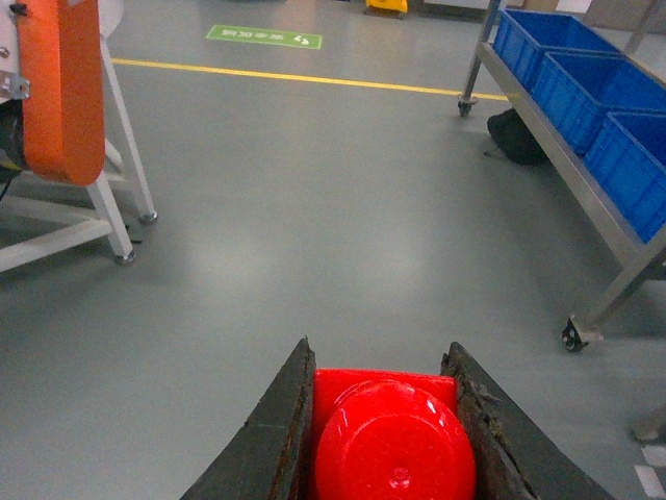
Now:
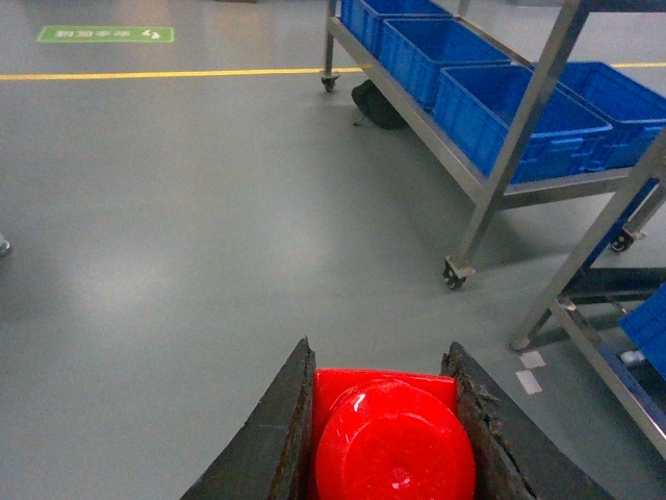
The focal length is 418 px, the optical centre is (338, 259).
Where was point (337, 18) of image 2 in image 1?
[489, 44]
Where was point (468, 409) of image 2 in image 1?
on the gripper
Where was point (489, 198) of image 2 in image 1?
[645, 263]
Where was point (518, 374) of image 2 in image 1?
[637, 468]
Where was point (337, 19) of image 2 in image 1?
[489, 45]
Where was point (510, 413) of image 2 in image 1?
on the gripper
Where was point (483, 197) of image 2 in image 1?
[636, 261]
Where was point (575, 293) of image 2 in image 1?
out of view
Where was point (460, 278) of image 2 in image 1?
[582, 342]
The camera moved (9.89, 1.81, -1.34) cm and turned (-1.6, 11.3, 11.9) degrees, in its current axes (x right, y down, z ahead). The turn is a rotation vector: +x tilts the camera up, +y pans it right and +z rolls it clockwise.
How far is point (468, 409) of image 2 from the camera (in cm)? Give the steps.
In image 1: it moves with the camera, so can't triangulate
Estimated depth ≈ 8.1 cm
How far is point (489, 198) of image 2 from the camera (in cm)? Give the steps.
In image 1: (645, 263)
Lens distortion: small
Without the rotation = (645, 263) rotated by (1.6, -11.3, -11.9) degrees = (528, 203)
Parallax in x = 528 - 489 = 39 px
Pixels from centre = 528 - 338 = 190 px
Depth = (focal length · move right - pixels from centre · move ahead) / parallax = (418 · 9.89 - 190 · (-1.34)) / 39 = (4134.02 - (-254.6)) / 39 = 4388.62 / 39 = 112.5 cm
